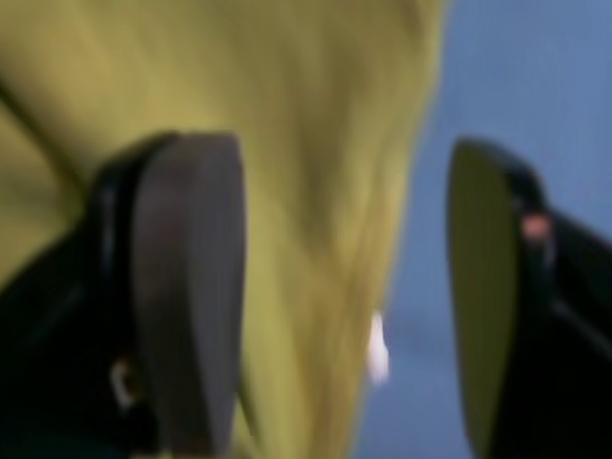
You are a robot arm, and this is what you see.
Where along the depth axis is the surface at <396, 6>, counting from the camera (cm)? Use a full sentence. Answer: The z-distance from the camera to the surface at <396, 6> is 22.7cm.
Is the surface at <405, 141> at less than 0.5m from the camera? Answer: Yes
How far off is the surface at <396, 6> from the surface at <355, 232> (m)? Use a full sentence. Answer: The segment joining the surface at <355, 232> and the surface at <396, 6> has a length of 0.070m.
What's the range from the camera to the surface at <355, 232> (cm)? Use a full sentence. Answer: The depth of the surface at <355, 232> is 22.7cm.
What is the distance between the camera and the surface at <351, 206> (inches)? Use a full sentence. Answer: The surface at <351, 206> lies at roughly 8.9in from the camera.
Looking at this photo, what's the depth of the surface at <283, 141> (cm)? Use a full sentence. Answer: Along the camera's viewing axis, the surface at <283, 141> is 22.6cm out.
